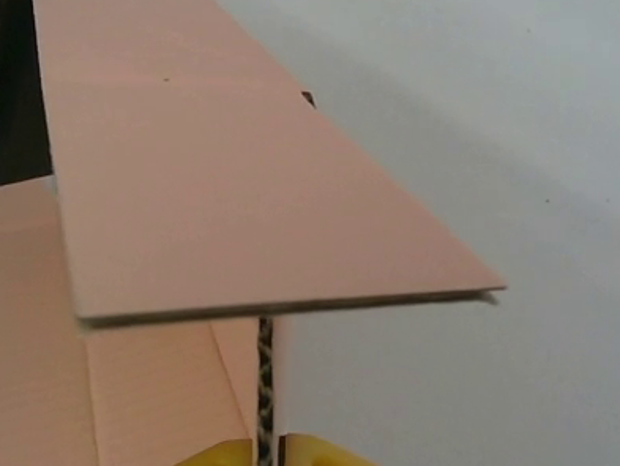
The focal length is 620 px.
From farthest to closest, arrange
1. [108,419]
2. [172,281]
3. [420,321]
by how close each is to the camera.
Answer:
[420,321] → [108,419] → [172,281]

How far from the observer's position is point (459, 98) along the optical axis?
332 millimetres

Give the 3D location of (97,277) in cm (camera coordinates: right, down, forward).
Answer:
(-2.2, 0.5, 6.3)

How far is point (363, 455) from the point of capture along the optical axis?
24.5 cm

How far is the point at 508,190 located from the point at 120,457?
213mm

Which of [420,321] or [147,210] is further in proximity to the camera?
[420,321]

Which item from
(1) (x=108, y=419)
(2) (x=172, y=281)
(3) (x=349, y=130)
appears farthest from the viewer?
(3) (x=349, y=130)

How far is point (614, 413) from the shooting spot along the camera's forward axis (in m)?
0.255

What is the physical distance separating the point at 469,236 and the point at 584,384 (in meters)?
0.079

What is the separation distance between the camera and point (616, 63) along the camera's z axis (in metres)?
0.342

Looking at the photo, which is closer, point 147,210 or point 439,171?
point 147,210

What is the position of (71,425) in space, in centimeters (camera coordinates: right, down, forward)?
(-9.1, 7.4, 22.7)

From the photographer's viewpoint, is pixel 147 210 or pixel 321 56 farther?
pixel 321 56

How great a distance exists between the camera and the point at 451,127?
1.063 feet

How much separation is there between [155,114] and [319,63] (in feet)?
0.855

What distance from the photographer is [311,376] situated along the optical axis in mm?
260

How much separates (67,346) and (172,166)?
0.189m

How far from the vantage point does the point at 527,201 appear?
303 mm

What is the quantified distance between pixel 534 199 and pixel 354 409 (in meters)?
0.135

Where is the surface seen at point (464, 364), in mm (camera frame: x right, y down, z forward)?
(65, 55, 264)

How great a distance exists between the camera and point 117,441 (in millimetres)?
227

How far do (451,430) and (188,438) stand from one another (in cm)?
10.5

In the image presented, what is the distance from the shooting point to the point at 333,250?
0.076 meters
